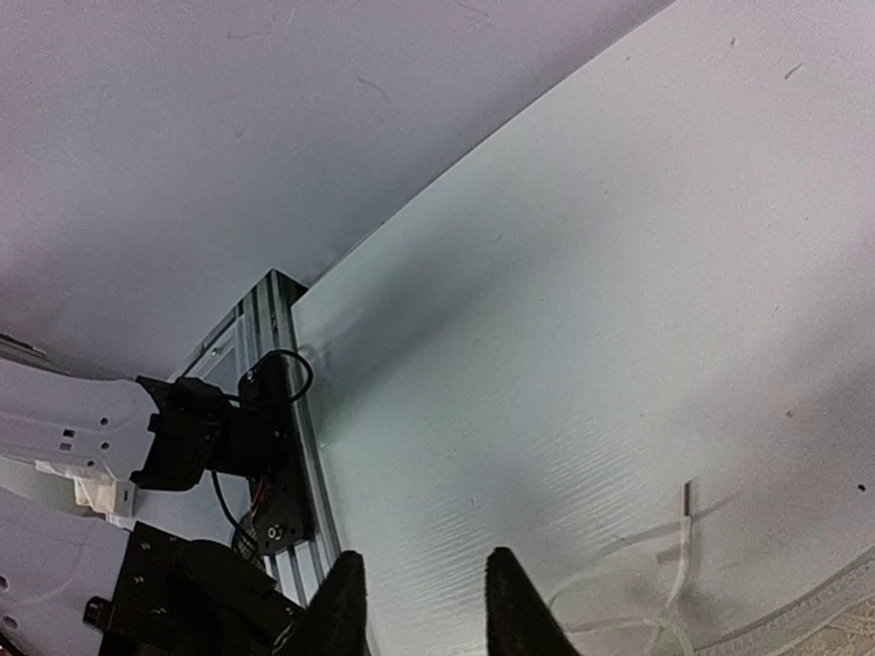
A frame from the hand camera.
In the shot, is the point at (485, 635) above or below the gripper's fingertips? The point at (485, 635) appears below the gripper's fingertips in the shot.
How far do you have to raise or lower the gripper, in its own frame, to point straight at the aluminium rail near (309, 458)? The TCP, moving up or down in the gripper frame to center on the aluminium rail near (309, 458), needs to go 195 mm down.
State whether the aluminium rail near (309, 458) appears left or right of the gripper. In the photo, the aluminium rail near (309, 458) is found to the left of the gripper.
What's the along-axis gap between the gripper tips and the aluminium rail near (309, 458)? For the fingertips to be even with the aluminium rail near (309, 458), the arm must advance 246 mm.
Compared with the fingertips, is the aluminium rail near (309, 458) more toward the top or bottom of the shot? The aluminium rail near (309, 458) is nearer the top of the shot than the fingertips.
